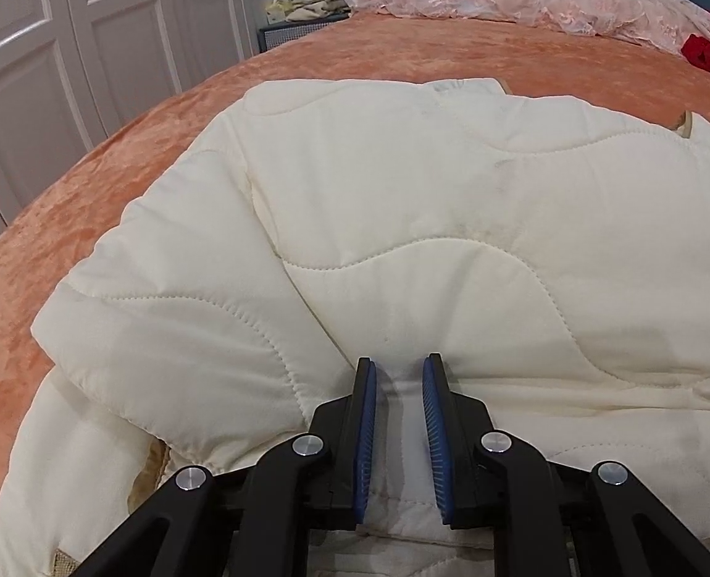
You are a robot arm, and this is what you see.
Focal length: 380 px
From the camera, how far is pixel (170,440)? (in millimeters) Estimated at 90 mm.
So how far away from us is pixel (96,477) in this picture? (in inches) Looks like 3.3 in.
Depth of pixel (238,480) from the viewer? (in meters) Somewhere near 0.075 m.
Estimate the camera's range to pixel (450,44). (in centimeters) It's roughly 53.2 cm from the lens.
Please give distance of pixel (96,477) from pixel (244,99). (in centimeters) Somewhere around 19.3 cm.
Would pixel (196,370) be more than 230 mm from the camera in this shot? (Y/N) N
